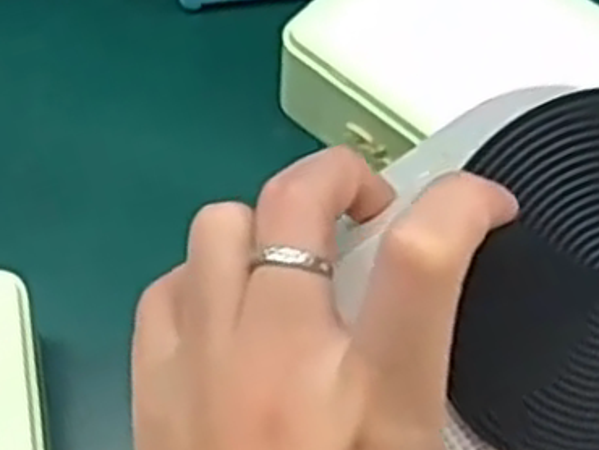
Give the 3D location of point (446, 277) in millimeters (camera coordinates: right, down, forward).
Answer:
(29, 10, 214)

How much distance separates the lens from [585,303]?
271mm

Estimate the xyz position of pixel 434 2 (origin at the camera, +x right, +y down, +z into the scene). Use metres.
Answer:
(0.056, -0.092, 0.433)

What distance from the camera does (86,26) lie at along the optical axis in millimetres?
479

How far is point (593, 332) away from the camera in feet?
0.89

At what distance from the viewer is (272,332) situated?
23.5 centimetres

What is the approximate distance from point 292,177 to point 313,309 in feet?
0.10

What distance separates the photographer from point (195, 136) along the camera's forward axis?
458 millimetres

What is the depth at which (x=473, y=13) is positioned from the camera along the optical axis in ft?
1.41

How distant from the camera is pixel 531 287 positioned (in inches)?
10.57

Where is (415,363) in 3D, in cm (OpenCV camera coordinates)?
(2.3, 2.7, 22.0)

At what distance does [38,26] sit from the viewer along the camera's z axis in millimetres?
478

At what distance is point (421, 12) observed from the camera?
0.43m
